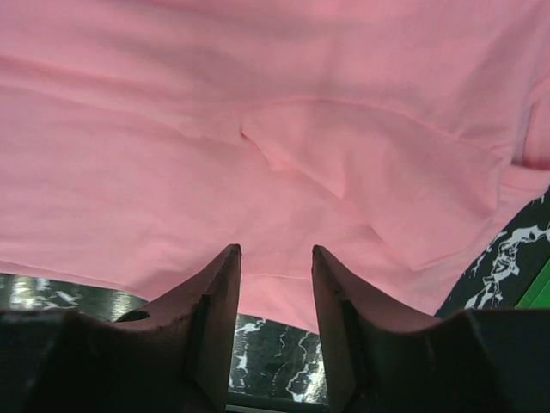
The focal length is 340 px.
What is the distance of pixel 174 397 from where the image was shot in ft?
0.21

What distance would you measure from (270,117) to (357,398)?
0.17 metres

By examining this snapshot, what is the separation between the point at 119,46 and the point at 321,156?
0.13 m

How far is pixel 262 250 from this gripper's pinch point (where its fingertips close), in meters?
0.09

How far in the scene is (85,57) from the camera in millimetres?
189

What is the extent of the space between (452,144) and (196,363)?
0.20 metres

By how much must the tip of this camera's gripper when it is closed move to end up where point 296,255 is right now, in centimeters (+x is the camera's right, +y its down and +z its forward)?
(1.5, 1.2, 8.5)

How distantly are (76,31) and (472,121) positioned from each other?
9.29 inches

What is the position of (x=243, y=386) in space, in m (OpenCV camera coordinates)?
(-0.032, 0.160, 0.303)

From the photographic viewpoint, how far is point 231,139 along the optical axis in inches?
8.13

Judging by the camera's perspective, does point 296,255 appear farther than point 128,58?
Yes

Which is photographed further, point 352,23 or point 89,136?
point 89,136

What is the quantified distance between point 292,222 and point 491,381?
7.93 inches

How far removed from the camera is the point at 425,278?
25.0 centimetres

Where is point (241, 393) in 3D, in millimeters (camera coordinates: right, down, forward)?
(-34, 168, 307)

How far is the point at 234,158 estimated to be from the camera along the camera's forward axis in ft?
0.71

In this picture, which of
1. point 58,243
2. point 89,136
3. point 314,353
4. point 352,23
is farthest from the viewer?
point 314,353

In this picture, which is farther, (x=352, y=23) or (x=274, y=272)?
(x=274, y=272)

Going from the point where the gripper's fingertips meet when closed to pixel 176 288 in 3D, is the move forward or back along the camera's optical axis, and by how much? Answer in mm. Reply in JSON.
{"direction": "back", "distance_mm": 53}

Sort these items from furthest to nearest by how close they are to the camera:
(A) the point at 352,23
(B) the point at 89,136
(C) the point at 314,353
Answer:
(C) the point at 314,353 > (B) the point at 89,136 > (A) the point at 352,23

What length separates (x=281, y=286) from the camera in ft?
0.80

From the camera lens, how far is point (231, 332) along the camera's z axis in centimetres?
12.5

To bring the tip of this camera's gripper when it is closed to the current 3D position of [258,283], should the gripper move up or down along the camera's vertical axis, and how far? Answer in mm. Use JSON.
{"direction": "down", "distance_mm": 33}

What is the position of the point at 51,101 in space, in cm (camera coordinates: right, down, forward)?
(-13.5, -6.5, 19.8)

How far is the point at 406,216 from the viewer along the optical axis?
21.8cm

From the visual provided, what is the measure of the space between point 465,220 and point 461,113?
68mm

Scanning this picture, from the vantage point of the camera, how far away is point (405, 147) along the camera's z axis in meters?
0.20
